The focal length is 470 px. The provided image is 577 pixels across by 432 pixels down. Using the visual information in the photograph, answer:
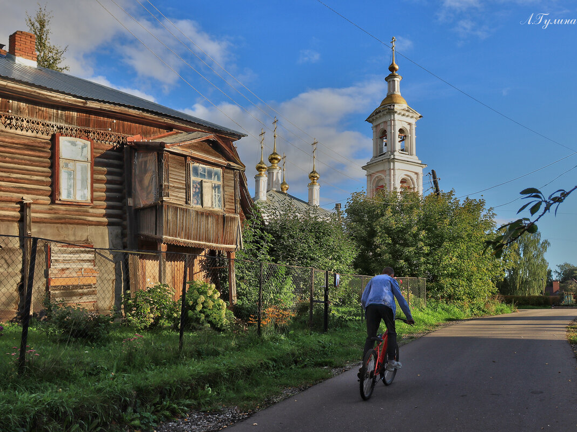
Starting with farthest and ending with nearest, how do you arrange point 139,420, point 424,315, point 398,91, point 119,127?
point 398,91
point 424,315
point 119,127
point 139,420

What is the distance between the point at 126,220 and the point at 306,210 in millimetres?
8416

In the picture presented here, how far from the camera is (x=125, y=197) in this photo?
48.6 feet

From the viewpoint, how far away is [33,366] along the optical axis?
5812 mm

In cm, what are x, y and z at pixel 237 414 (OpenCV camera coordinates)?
(-66, 257, 602)

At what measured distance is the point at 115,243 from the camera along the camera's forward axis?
14.5 meters

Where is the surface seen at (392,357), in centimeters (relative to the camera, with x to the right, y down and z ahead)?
(160, 218, 724)

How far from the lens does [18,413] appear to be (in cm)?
451

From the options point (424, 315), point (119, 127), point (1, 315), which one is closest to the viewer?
point (1, 315)

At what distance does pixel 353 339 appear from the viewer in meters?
12.2

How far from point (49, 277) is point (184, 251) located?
14.2ft

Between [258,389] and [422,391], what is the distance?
245cm

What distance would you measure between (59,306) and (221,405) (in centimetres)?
491

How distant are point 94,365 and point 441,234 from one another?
22.8 meters

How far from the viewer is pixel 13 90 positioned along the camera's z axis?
1254 centimetres

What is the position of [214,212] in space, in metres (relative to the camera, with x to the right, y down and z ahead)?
(-2.51, -0.12, 15.91)

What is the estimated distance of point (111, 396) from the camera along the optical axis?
5.36 meters

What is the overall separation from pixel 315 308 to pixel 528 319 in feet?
39.8

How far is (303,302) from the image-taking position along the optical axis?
1449 cm

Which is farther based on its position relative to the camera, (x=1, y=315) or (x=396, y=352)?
(x=1, y=315)

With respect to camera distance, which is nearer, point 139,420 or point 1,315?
point 139,420

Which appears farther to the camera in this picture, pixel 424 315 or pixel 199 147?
pixel 424 315

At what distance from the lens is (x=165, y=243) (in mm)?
14025
